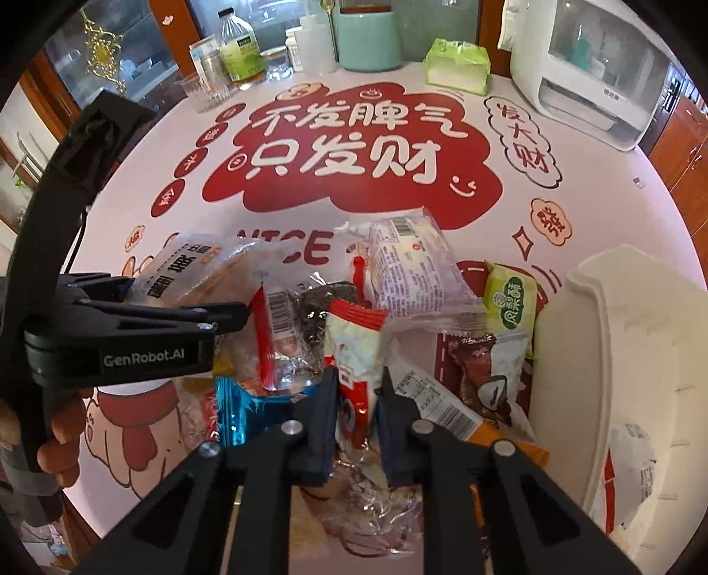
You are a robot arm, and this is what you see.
Q: Of pixel (401,505) and pixel (532,451), which one is farther from the camera?
A: pixel (401,505)
Q: Say whether pixel (466,386) sits closer to the lens than pixel (148,318) does.
A: No
Q: How far does pixel (563,421) lie from the point of view of this shot, in cm? Round it. Leave out the unit.
A: 10
Q: Using depth, how far is pixel (552,426) from pixel (236,279), in cm? Round it. Leave out the unit.
A: 20
Q: what is distance of pixel (236,279) to the camera
[cm] Round it. Leave out the unit.
A: 16
Q: Find the depth of pixel (552,426). [cm] Round it. Leave out the unit.
A: 11
